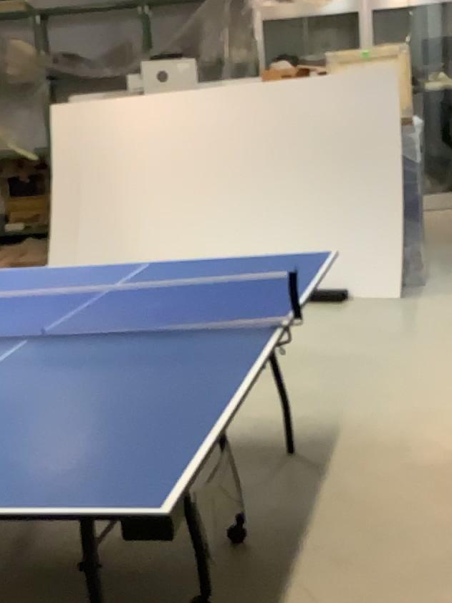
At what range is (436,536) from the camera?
141 inches

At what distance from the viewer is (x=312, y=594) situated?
3.22 meters

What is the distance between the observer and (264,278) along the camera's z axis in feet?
11.3

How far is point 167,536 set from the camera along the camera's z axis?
3.51m

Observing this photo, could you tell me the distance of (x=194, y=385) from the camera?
2.64 m

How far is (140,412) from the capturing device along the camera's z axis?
2481 mm

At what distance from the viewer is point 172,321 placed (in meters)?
3.24
